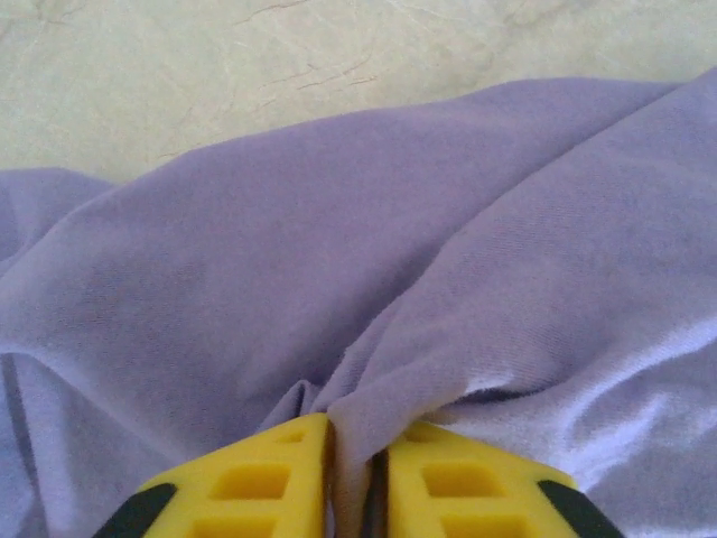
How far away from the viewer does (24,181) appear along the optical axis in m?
0.140

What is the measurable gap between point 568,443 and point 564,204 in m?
0.059

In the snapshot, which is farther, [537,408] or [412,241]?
[412,241]

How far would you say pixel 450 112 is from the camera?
0.457ft

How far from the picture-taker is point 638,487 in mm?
119

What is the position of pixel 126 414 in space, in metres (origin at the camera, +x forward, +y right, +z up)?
(0.128, -0.067, -0.042)

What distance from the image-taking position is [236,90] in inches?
6.26

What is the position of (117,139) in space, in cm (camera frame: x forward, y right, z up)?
(15.5, -8.3, 4.7)

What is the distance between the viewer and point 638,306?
0.108 meters

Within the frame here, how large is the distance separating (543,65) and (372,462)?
0.162 meters

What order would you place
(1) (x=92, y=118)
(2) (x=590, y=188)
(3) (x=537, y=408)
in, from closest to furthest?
(3) (x=537, y=408) → (2) (x=590, y=188) → (1) (x=92, y=118)

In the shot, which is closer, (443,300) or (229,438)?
(443,300)

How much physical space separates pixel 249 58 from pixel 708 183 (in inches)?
5.98

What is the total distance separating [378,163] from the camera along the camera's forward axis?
0.135 meters

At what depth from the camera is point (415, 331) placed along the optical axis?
0.333 feet

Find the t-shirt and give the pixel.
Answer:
(370, 380)

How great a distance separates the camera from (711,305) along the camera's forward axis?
10.8 centimetres

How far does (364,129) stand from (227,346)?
78mm
